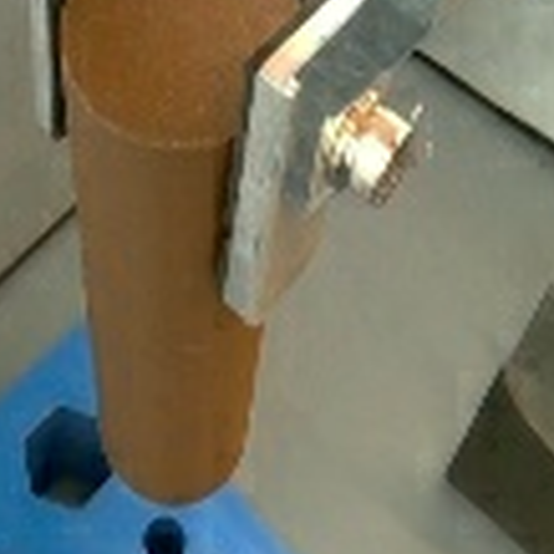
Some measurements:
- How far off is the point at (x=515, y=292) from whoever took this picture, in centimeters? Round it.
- I'd estimate 54 cm.
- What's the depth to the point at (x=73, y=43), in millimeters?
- I'd say 137 mm.
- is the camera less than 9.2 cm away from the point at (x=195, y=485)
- No.
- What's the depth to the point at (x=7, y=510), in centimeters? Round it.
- Its depth is about 35 cm.
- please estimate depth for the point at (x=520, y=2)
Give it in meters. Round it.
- Roughly 0.60 m from the viewpoint.
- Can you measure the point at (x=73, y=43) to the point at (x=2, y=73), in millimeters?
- It comes to 364 mm.
